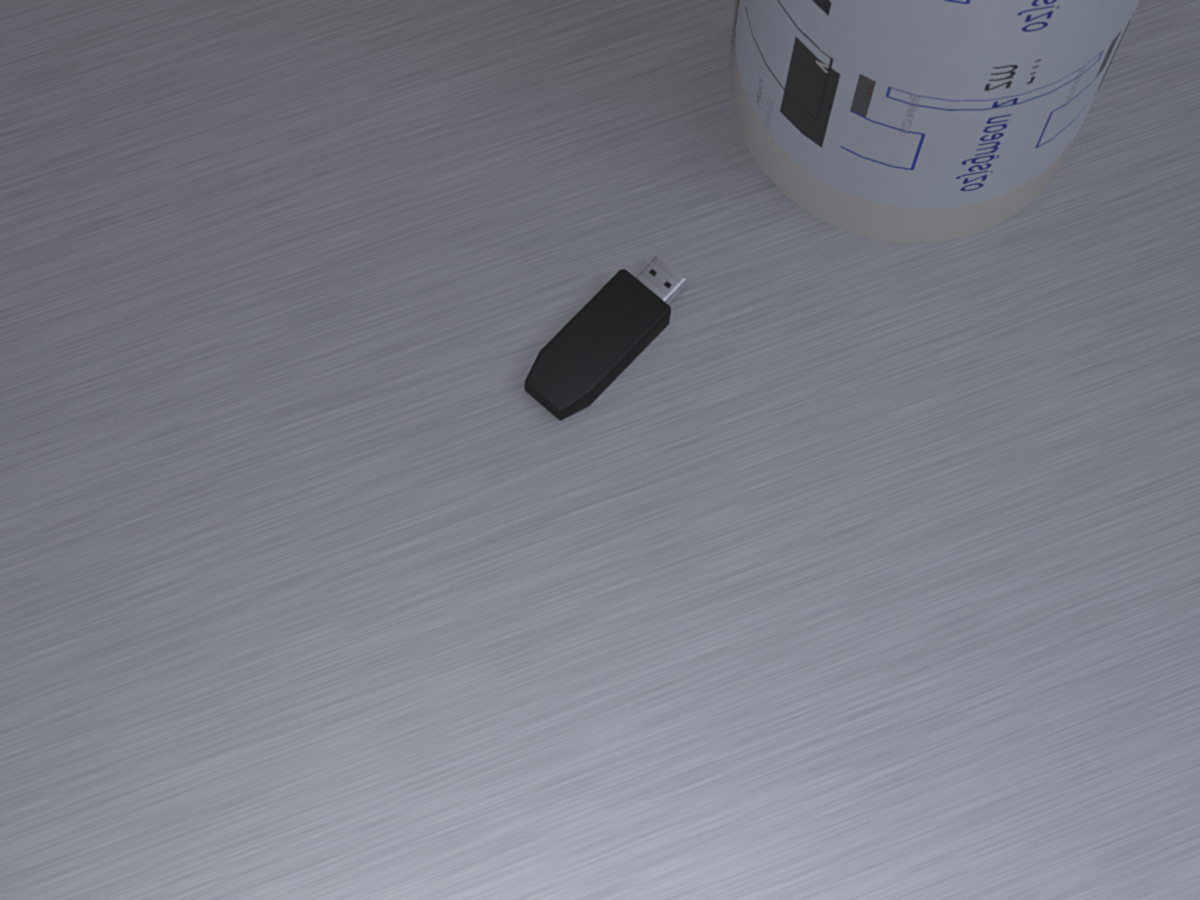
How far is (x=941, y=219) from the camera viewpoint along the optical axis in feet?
1.490

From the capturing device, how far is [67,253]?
45.8cm

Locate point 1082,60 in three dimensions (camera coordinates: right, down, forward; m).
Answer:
(0.081, -0.065, 0.409)

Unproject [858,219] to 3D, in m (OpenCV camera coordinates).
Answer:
(0.048, -0.043, 0.458)

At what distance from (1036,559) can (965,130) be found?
3.14 inches

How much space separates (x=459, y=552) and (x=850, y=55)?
0.369 ft

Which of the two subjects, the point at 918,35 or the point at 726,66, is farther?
the point at 726,66

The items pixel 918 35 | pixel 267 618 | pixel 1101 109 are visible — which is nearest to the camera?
pixel 918 35

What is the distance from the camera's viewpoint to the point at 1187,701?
435 millimetres

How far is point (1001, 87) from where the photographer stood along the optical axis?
16.00 inches

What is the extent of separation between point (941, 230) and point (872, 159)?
0.030 metres

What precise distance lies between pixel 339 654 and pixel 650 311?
0.084m

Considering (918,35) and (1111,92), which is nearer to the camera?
(918,35)

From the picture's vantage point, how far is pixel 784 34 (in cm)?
42.1

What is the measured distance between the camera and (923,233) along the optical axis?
1.508ft

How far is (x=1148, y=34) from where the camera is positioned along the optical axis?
480 millimetres

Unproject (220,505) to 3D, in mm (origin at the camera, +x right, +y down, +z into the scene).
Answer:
(-69, 10, 442)

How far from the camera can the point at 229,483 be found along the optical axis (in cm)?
44.3

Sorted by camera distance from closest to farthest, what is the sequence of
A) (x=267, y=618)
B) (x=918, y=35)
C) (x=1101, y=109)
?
(x=918, y=35) < (x=267, y=618) < (x=1101, y=109)

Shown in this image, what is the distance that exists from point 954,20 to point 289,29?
5.80 inches

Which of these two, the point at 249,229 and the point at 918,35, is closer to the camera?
the point at 918,35

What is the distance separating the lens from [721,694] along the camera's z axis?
1.420 feet
